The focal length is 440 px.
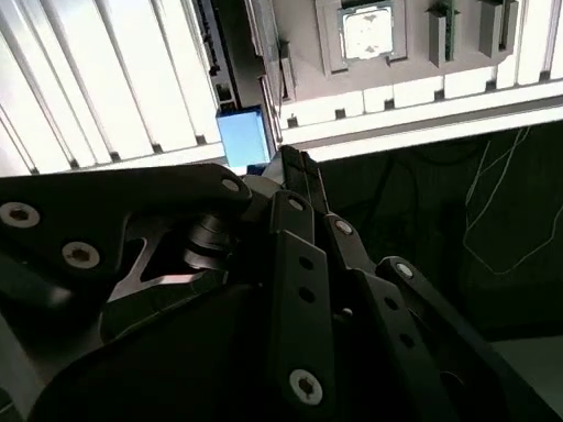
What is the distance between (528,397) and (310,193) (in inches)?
3.15

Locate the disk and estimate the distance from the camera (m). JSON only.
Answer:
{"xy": [242, 137], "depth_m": 0.197}

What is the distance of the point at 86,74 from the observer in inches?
13.19

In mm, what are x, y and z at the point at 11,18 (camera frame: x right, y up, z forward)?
(-200, 143, 310)

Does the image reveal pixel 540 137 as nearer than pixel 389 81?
No

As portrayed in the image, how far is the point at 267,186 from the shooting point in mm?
141

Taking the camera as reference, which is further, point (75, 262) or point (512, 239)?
point (512, 239)

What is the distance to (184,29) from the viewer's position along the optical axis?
0.318 metres

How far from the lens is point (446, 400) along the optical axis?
3.00 inches

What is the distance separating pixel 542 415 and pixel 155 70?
12.82 inches

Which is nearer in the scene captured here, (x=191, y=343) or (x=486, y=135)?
(x=191, y=343)

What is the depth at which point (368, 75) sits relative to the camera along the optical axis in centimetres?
33.1

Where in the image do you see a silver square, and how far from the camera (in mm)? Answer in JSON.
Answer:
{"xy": [366, 31], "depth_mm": 303}

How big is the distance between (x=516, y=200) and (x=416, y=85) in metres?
1.252

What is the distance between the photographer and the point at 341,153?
0.378 m

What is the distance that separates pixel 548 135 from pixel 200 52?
50.66 inches

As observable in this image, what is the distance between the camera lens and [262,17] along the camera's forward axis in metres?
0.207

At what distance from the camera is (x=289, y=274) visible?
8.8cm

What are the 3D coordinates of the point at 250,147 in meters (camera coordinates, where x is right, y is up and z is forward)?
(-0.015, 0.029, 0.199)
